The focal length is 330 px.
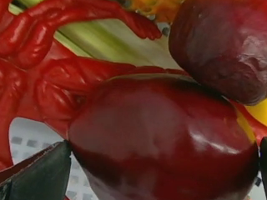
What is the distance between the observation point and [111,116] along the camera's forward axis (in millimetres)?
132

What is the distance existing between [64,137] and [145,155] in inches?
3.18

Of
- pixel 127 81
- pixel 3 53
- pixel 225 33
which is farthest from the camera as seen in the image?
pixel 3 53

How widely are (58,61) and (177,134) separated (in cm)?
8.9

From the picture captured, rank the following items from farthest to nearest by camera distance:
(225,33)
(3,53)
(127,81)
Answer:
(3,53)
(127,81)
(225,33)

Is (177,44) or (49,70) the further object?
(49,70)

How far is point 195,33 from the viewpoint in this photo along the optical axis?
12.5 centimetres

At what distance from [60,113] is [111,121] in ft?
0.198

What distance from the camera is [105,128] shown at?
133 millimetres

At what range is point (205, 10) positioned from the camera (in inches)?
4.87

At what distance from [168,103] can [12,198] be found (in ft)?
0.205

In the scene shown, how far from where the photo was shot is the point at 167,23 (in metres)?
0.190

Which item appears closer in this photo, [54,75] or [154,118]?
[154,118]

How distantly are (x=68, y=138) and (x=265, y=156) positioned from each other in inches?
3.42

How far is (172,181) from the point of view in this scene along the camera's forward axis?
0.123 meters

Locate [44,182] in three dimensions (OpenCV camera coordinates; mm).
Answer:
(-32, 30, 121)

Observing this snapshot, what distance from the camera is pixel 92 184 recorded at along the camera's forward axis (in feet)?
0.483

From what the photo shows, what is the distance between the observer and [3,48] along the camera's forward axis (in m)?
0.175

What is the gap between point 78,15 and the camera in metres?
0.187

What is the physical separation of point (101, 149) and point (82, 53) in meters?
0.080

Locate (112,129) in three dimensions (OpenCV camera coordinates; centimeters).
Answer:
(-0.8, 1.2, 13.1)

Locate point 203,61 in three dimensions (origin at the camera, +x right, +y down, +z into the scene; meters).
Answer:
(0.027, -0.015, 0.126)
